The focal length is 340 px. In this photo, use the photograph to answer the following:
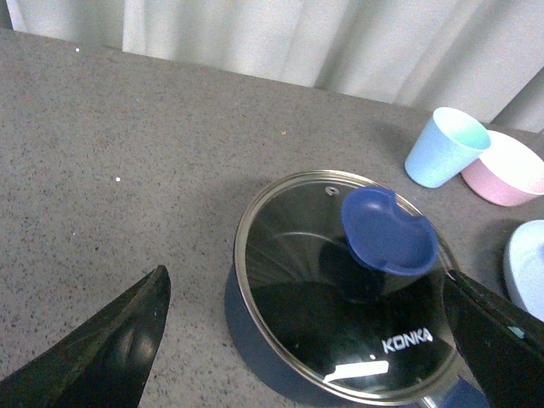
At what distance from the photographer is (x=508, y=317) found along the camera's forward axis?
0.076 metres

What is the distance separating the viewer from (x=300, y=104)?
0.490 m

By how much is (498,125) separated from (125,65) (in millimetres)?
666

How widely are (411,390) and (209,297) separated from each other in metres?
0.160

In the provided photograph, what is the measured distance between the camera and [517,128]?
25.46 inches

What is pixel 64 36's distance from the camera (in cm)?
44.2

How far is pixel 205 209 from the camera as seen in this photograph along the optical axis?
331 millimetres

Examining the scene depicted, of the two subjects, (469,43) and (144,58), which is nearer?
(144,58)

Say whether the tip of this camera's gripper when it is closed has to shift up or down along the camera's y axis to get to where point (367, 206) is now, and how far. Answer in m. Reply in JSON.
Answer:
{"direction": "up", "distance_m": 0.023}

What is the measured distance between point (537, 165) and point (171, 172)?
509 mm

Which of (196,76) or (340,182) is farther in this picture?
(196,76)

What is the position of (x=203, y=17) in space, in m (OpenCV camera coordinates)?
(-0.091, -0.259, 0.454)

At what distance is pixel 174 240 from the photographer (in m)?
0.302

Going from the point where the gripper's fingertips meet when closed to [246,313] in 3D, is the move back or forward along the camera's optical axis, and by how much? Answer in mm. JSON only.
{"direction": "forward", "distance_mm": 91}

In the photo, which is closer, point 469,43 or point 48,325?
point 48,325

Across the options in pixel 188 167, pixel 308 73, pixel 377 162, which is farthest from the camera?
pixel 308 73

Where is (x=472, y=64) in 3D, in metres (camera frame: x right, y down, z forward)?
(0.323, -0.233, 0.539)

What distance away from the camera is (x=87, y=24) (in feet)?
1.451

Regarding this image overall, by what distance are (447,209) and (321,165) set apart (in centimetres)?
17.4

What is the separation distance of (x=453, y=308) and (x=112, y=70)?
0.466 meters

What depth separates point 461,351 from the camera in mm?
91

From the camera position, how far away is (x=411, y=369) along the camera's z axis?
19.4 centimetres

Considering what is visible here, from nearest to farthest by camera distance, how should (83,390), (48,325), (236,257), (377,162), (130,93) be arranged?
(83,390) < (236,257) < (48,325) < (130,93) < (377,162)

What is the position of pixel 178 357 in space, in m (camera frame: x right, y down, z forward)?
(-0.068, 0.108, 0.245)

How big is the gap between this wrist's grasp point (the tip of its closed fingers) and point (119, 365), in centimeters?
5.2

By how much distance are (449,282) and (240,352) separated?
186 mm

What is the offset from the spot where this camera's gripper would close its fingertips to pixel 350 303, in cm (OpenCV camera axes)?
(4.0, 3.7, 10.9)
